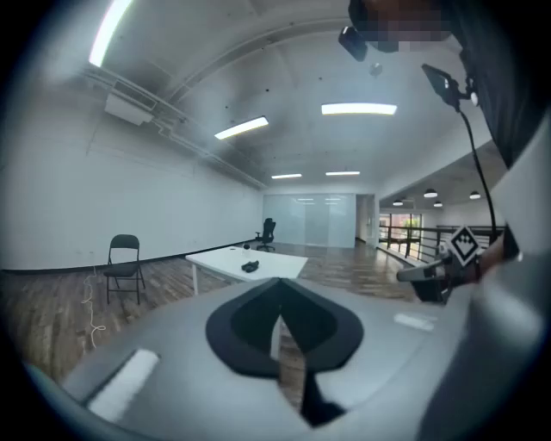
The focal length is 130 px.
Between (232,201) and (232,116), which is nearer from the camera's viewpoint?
(232,116)

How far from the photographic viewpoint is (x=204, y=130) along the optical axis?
2.66 meters

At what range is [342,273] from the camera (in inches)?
91.60

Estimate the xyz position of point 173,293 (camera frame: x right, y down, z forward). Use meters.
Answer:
(-1.395, 1.043, 1.345)

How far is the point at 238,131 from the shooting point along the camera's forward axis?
6.957 ft

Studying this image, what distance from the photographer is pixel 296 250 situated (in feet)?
14.55

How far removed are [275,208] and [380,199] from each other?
441.3cm

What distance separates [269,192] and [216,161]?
3111 millimetres

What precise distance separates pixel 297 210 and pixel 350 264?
3227 mm

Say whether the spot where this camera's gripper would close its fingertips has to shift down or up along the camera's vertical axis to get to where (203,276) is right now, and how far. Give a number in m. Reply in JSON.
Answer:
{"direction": "down", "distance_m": 1.033}

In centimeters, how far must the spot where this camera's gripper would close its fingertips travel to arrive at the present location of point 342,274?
275.5

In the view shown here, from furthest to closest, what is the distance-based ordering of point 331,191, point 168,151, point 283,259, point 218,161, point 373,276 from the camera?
1. point 331,191
2. point 218,161
3. point 168,151
4. point 373,276
5. point 283,259

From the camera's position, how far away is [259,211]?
6232 mm

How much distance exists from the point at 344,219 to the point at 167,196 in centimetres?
578.1

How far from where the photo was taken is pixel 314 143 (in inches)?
148.45

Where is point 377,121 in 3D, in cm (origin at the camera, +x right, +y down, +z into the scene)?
(252.0, -236.4, 229.6)

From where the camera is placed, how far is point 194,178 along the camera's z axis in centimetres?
305.3

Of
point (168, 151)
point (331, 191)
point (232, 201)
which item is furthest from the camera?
point (331, 191)

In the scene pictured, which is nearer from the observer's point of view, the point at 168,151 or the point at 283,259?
the point at 283,259

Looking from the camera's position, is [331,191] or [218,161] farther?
[331,191]

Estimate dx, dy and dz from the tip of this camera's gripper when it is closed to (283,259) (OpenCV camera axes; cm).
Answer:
(5.7, 31.1, 96.0)

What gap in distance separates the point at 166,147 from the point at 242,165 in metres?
2.67

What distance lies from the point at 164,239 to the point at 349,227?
5970 millimetres

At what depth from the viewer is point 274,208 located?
5.92 meters

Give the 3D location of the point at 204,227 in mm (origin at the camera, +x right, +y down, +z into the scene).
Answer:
(-2066, 318, 3475)

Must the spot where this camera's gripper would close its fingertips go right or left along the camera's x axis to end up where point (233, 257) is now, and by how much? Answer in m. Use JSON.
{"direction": "left", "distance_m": 0.363}

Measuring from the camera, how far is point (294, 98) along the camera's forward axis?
2146mm
